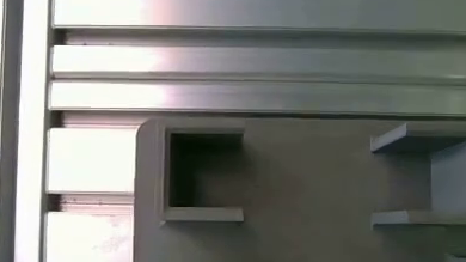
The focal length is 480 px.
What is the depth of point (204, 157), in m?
0.218
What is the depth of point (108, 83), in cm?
22.6
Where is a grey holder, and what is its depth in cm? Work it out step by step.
Pixel: (457, 156)
Edges: (431, 124), (432, 224)
Span in pixels = √((432 − 431)² + (224 − 124)²) = 100 px
Actual span ≈ 3.8 cm
Distance = focal length × actual span / span in pixels = 480 × 3.8 / 100 = 18.2 cm
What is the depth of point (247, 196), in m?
0.216
